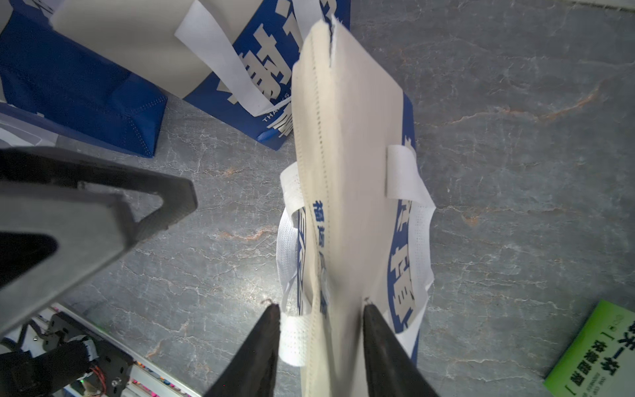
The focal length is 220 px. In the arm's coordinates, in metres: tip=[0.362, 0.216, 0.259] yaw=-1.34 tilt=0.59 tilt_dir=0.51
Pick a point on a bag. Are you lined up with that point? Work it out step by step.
Bag: at (232, 36)
Going straight down, the gripper lands at: (350, 246)
Offset right in the picture ~ -0.079 m
Offset up in the picture ~ 0.171 m
Picture right, in the arm's axes = (cos(yaw), sin(yaw)) = (cos(-1.34), sin(-1.34)) = (0.229, -0.973)
Picture up, in the arm's axes = (-sin(yaw), cos(yaw)) = (0.973, 0.229)
Move = offset right * picture right + offset up * picture up = -0.079 * (0.229, -0.973) + 0.171 * (0.973, 0.229) = (0.148, 0.116) m
Goal = tip + move = (0.362, 0.216) + (0.148, 0.116) = (0.510, 0.332) m
Distance to move = sqrt(0.148**2 + 0.116**2) = 0.188 m
Lined up (within 0.02 m)? 0.188 >= 0.02, so no
